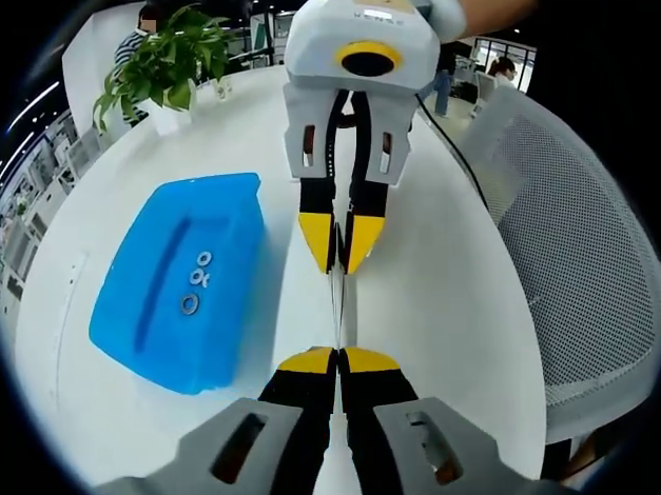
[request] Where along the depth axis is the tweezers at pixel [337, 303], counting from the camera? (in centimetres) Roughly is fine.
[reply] 16 cm
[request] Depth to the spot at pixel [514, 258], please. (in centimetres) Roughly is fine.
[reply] 20 cm
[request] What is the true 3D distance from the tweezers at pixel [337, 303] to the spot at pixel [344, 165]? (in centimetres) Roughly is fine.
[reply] 18 cm
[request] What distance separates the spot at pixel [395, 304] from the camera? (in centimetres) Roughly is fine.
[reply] 16 cm
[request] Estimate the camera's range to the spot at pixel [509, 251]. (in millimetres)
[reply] 214 mm
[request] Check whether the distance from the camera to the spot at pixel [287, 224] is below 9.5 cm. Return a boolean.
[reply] false
